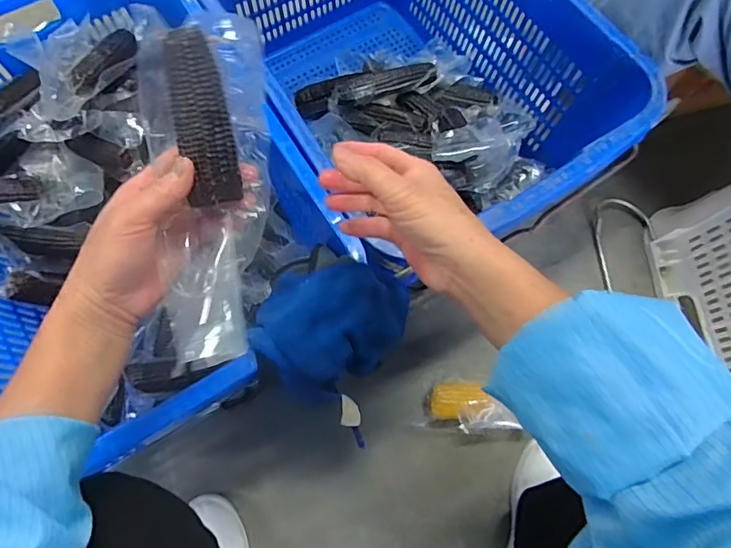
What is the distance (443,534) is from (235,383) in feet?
1.373

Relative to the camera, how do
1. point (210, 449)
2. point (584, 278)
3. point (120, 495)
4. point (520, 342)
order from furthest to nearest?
point (584, 278) → point (210, 449) → point (120, 495) → point (520, 342)

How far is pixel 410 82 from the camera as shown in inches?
32.78

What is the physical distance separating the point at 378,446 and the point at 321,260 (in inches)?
13.18

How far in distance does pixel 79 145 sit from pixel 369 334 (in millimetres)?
495

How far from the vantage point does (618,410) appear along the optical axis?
0.307 m

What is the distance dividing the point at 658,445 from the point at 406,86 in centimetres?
67.4

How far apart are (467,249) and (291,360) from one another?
229 mm

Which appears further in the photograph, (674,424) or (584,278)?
(584,278)

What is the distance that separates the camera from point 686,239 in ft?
2.744

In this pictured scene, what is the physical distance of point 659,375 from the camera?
30.4 centimetres

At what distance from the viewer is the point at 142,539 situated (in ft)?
1.240

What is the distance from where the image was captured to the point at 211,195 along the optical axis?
1.176 ft

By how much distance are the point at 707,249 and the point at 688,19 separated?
1.146 ft

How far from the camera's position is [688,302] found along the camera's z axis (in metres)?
0.847

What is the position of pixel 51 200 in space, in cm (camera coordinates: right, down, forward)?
(-41.2, -9.8, 66.6)

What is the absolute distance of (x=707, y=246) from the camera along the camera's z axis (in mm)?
798

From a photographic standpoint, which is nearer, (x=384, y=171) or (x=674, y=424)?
(x=674, y=424)

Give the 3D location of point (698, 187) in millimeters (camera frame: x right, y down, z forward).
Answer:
(690, -184, 1083)

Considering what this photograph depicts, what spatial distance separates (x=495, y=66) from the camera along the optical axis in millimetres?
858

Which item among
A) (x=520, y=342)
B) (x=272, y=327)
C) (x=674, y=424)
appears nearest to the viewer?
(x=674, y=424)

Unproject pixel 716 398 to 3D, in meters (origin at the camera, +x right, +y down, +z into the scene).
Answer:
(0.194, 0.067, 0.302)

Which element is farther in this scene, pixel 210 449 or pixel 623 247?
pixel 623 247
